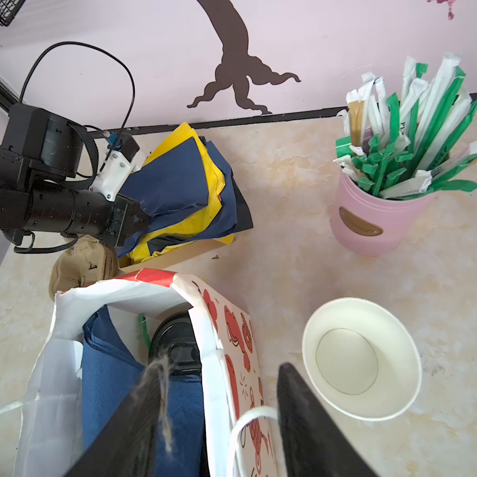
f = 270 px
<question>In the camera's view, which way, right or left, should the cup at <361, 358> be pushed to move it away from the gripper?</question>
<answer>right</answer>
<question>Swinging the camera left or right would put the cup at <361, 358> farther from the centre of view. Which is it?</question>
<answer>left</answer>
